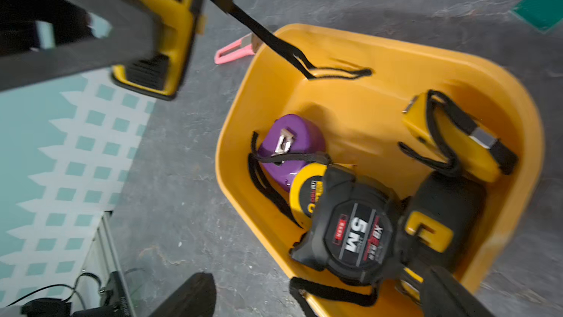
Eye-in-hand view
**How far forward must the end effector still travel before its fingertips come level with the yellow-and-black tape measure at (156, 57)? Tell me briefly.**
It's 0.063 m.

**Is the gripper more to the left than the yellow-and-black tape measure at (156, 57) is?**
No.

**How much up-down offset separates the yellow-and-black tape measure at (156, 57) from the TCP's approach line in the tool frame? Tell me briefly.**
0.069 m up relative to the gripper axis.

